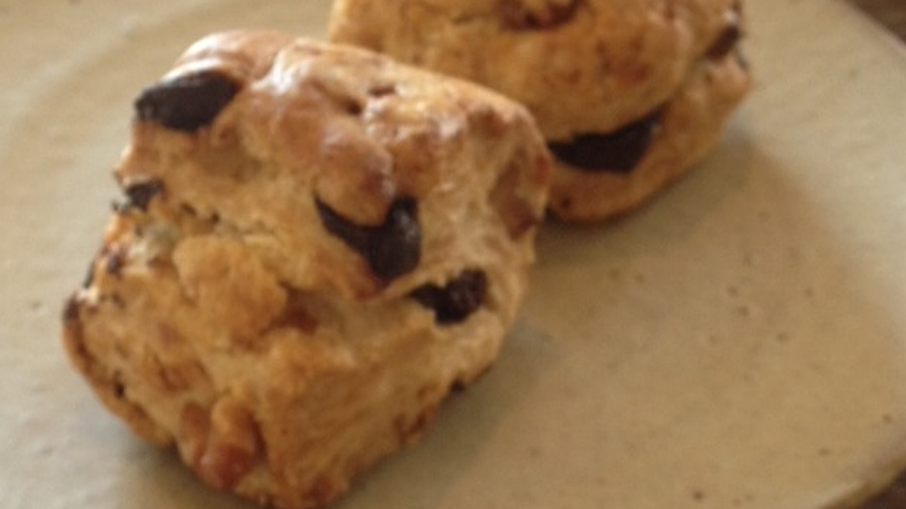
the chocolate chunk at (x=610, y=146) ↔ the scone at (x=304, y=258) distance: 69 mm
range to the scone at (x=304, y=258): 343 mm
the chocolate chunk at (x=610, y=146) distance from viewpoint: 394 mm
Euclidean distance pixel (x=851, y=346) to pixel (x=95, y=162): 125 mm
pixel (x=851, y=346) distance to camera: 370 mm
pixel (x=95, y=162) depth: 405 mm
